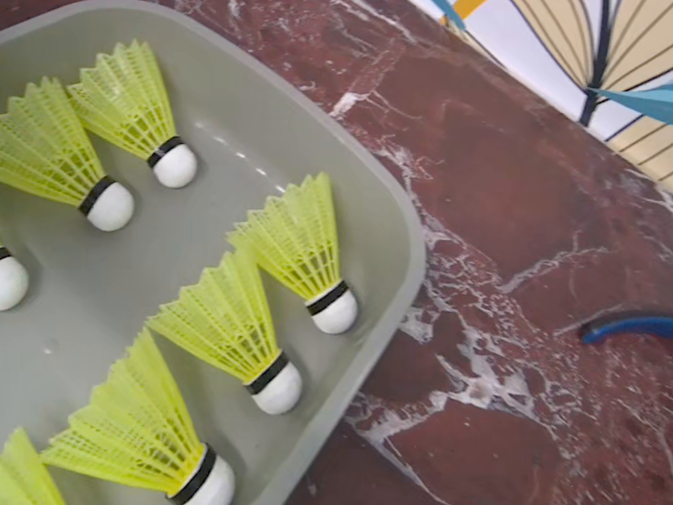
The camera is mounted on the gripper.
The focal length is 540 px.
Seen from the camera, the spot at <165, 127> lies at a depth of 0.320 metres.
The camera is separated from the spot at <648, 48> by 0.463 metres.
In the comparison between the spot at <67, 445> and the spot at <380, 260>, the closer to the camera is the spot at <67, 445>.
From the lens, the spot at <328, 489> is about 0.275 metres away.
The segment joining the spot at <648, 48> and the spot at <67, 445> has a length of 0.500 metres.
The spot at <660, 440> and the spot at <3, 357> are 0.373 metres apart.
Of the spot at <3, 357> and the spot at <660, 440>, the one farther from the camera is the spot at <660, 440>.
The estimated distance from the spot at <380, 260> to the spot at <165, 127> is 0.149 metres.
